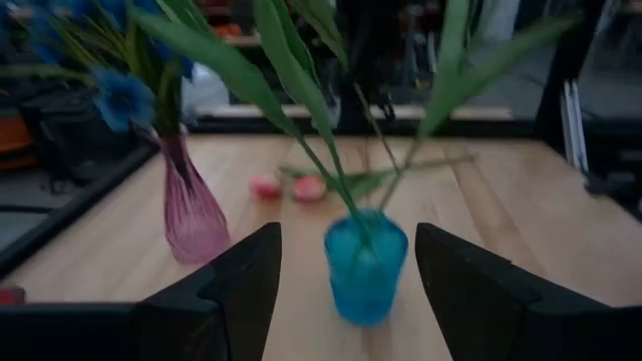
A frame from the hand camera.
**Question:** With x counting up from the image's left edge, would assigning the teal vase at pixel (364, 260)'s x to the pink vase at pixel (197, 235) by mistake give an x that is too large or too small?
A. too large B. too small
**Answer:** A.

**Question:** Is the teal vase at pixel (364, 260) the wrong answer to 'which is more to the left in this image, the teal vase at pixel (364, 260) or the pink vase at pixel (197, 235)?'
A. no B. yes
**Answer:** B.

